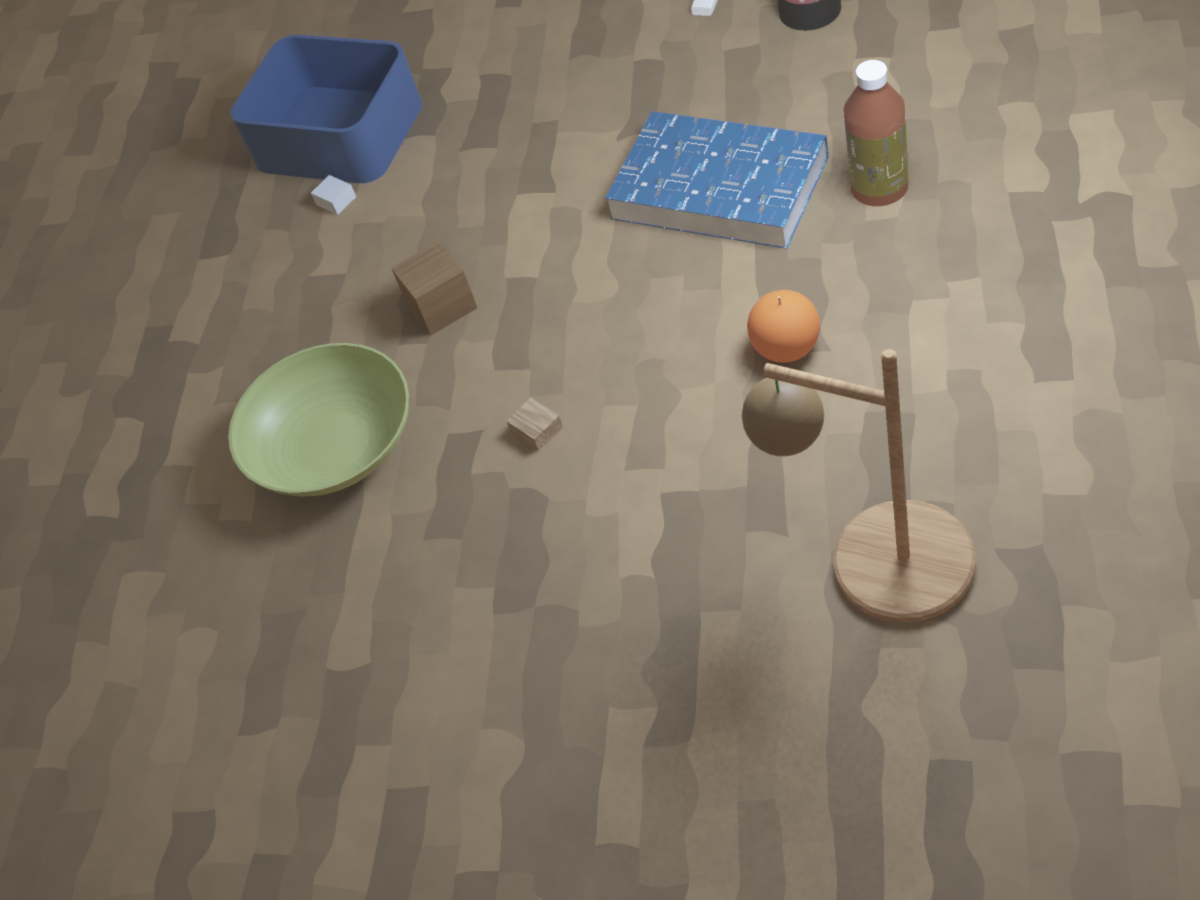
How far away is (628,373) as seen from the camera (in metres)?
1.631

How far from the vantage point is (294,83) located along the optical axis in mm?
1995

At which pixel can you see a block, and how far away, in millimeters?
[333,194], 1855 millimeters

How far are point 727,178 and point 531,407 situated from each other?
351 millimetres

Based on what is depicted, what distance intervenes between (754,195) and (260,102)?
2.121ft

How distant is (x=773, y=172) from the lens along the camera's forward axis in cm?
171.6

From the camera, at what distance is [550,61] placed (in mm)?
1955

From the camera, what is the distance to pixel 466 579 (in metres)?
1.516

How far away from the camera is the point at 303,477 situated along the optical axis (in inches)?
63.97

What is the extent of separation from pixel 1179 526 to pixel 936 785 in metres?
0.332

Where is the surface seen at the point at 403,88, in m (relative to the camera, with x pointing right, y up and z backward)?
(-0.237, 0.436, -1.899)

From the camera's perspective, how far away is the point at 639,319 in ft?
5.486

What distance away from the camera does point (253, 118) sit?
192.5cm

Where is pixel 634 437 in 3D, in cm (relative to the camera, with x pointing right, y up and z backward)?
(3.5, 1.3, -157.9)

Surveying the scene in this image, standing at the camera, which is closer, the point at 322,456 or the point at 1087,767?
the point at 1087,767

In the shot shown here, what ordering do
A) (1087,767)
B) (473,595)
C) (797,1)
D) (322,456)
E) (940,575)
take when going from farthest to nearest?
(797,1) > (322,456) > (473,595) > (940,575) > (1087,767)

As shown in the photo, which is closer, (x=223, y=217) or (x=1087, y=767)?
(x=1087, y=767)

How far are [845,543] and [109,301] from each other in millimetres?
936
